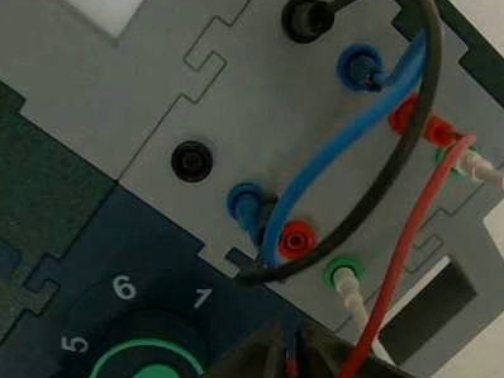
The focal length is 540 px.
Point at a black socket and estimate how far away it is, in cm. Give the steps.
Location: (190, 159)
Edges: (171, 161), (212, 161)
Apparent size = 212 - 171 = 41 px
Actual size ~ 1.3 cm
Depth = focal length * actual size / apparent size = 540 * 1.3 / 41 = 17.1 cm
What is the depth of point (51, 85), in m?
0.167
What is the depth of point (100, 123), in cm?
17.2
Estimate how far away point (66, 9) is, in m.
0.158
